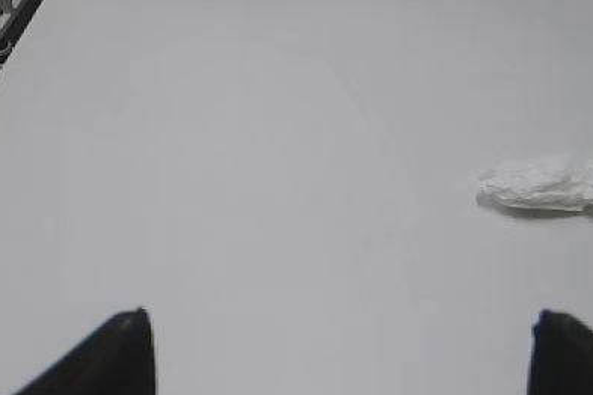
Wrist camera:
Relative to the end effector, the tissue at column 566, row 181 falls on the right.
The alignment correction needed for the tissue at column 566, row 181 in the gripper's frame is 5.6 inches to the right and 3.6 inches down.
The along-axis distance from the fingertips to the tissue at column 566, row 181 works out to 12.7 inches.
